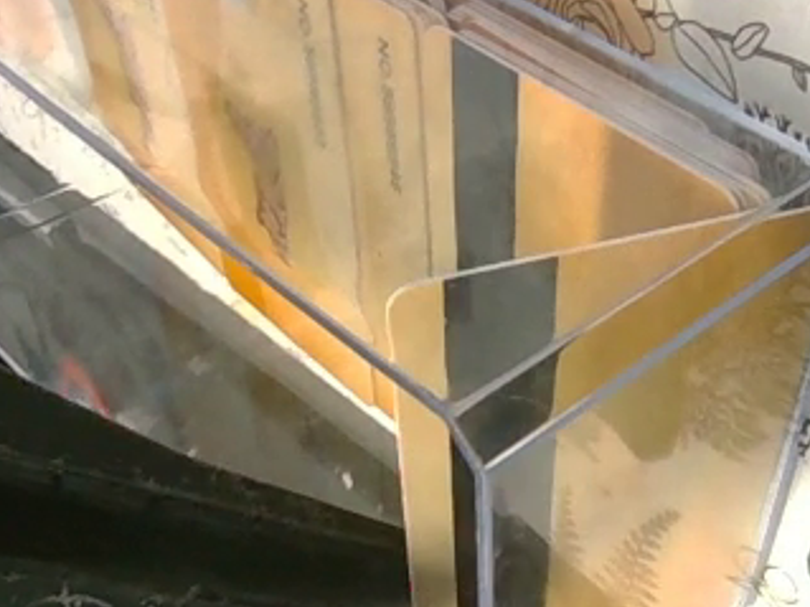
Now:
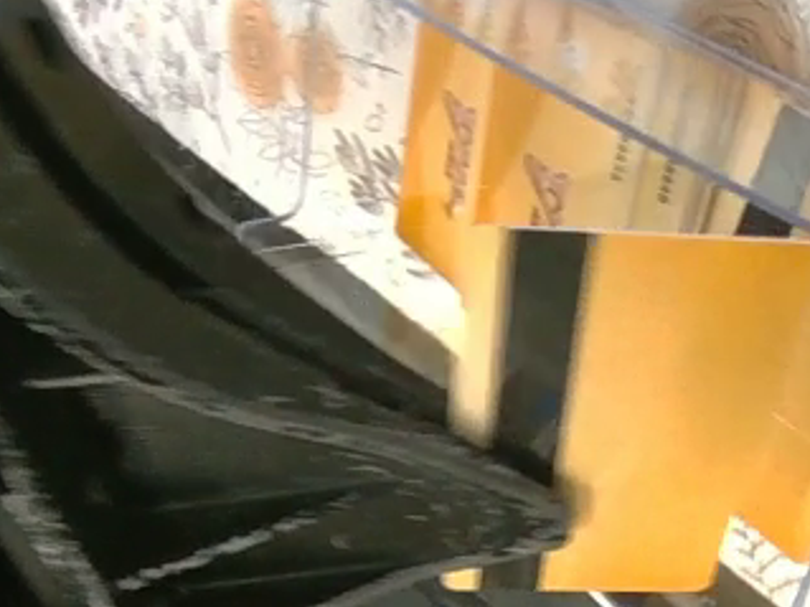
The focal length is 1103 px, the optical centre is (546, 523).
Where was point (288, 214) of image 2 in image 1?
[66, 175]
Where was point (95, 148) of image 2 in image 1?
moved
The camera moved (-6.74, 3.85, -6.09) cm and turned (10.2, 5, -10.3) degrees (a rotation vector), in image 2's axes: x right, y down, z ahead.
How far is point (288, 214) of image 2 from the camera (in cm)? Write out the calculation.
Match in image 1: (66, 175)
Lens distortion: small
Corrected for the turn = (66, 175) rotated by (-10.2, -5, 10.3) degrees = (26, 284)
Parallax in x = 26 - 288 = -262 px
Pixels from centre = 26 - 546 = -520 px
Depth = (focal length × move right - pixels from centre × move ahead) / parallax = (1103 × (-6.74) - (-520) × (-6.09)) / (-262) = (-7434.22 - 3166.8) / (-262) = -10601.02 / (-262) = 40.5 cm
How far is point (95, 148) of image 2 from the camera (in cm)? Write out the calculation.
Match in image 1: it moved, so can't triangulate
Depth by eye ≈ 15.2 cm
